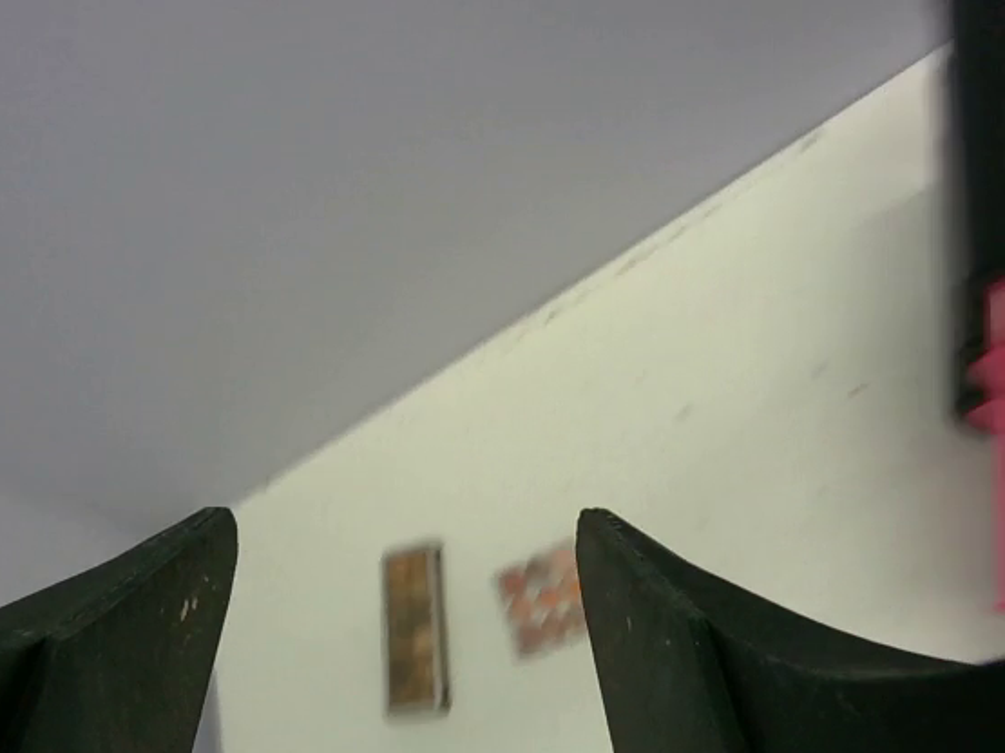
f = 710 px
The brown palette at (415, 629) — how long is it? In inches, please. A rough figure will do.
5 inches
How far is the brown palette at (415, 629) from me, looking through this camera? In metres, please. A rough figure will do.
0.54 metres
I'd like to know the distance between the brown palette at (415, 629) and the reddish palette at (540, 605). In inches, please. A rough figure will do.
4 inches
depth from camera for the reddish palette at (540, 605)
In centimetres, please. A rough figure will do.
50 centimetres
